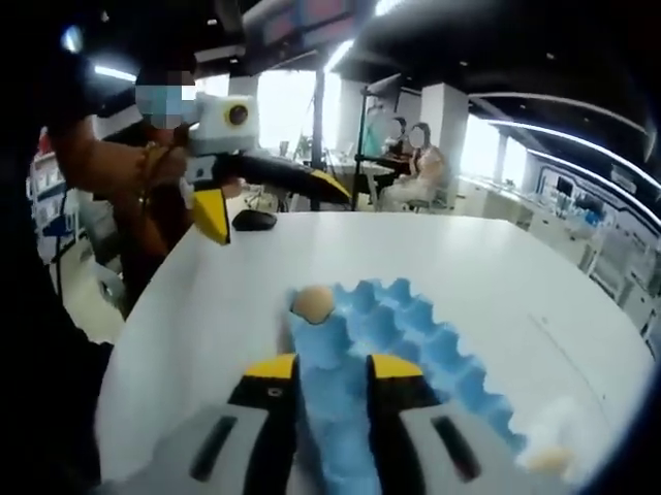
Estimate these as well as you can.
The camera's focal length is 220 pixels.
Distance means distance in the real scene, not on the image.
For the log: distance between point x=373, y=230 and point x=345, y=307? Roughly is fine.

Going straight from point x=373, y=230 to point x=345, y=307 covers 0.31m.

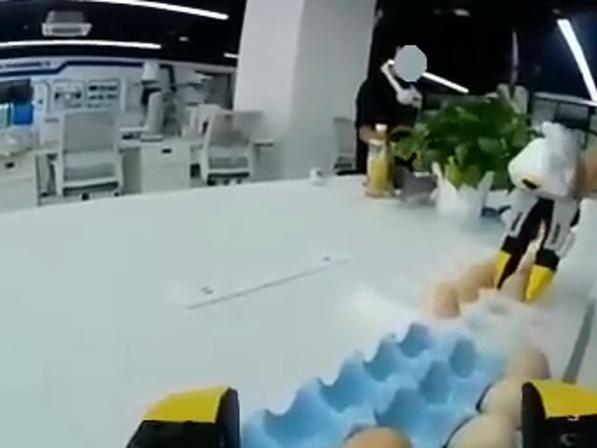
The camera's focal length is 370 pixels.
For the log: distance between point x=302, y=94 and point x=87, y=120? Roughly is fine.

Going straight from point x=302, y=94 to point x=87, y=120 covers 1.81m.

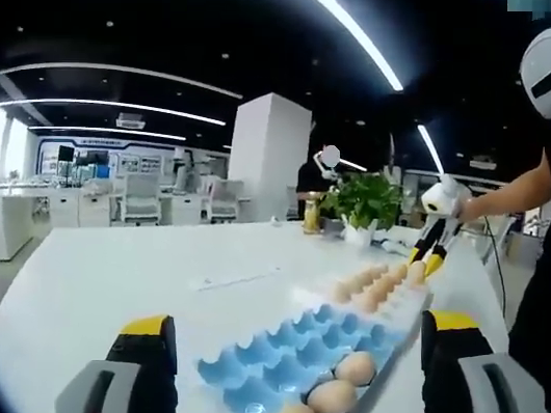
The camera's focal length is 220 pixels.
For the log: distance between point x=256, y=348 and point x=316, y=34? Roughly is fine.

Going straight from point x=256, y=348 to point x=316, y=34 covers 2.93m.

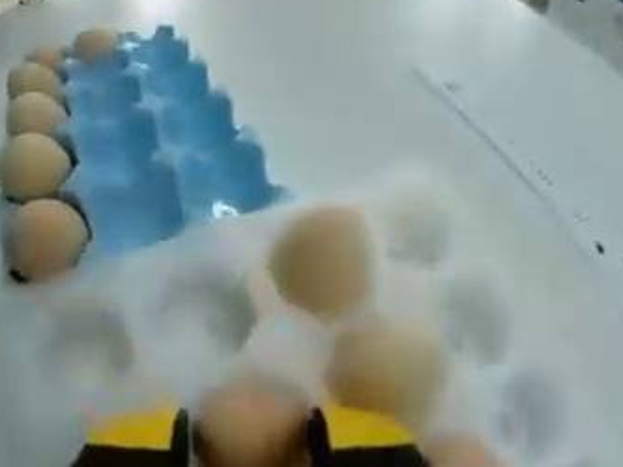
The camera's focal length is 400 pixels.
For the log: distance between point x=21, y=98 and point x=259, y=445? Roughly is fine.

Going straight from point x=21, y=98 to point x=259, y=445 covers 0.23m.

